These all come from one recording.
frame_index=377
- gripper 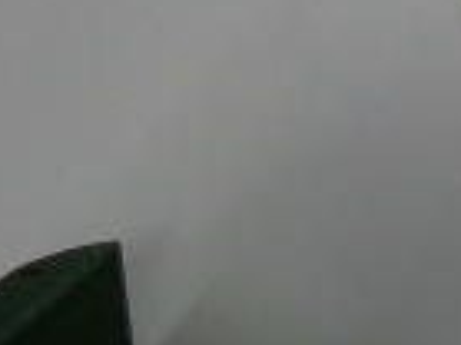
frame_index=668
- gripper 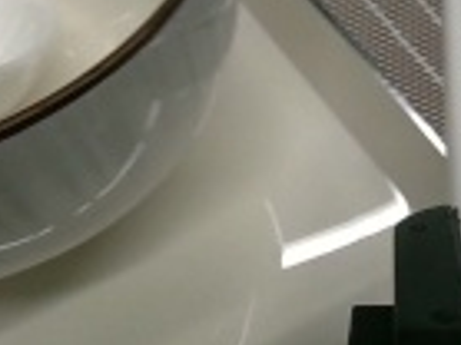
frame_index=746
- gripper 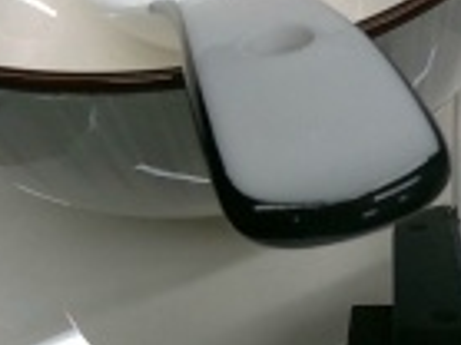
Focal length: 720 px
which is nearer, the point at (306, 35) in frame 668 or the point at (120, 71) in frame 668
The point at (120, 71) in frame 668.

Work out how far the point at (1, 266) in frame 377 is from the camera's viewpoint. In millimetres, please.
118 mm.

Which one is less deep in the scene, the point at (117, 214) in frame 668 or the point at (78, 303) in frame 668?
The point at (117, 214) in frame 668.

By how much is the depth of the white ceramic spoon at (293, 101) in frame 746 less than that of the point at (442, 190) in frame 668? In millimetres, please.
93 mm.

